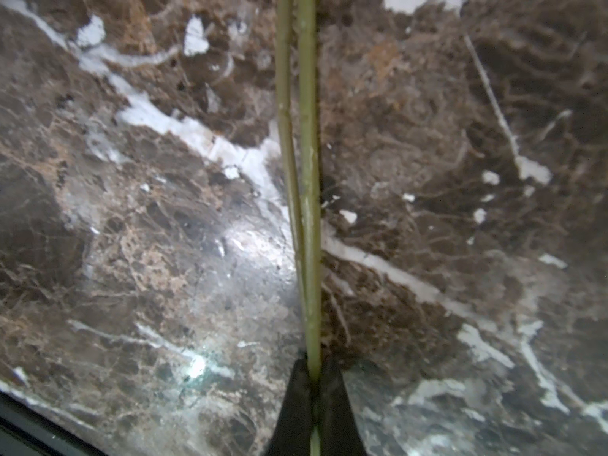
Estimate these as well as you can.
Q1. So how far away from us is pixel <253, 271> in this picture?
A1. 96 millimetres.

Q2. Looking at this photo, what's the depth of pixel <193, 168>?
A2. 92 millimetres.

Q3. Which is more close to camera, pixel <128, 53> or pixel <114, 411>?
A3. Pixel <128, 53>.

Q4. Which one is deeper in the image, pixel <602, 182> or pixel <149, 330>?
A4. Pixel <149, 330>.

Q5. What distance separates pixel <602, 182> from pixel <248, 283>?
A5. 111 millimetres.

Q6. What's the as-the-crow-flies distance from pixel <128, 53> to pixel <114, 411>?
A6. 150 millimetres.

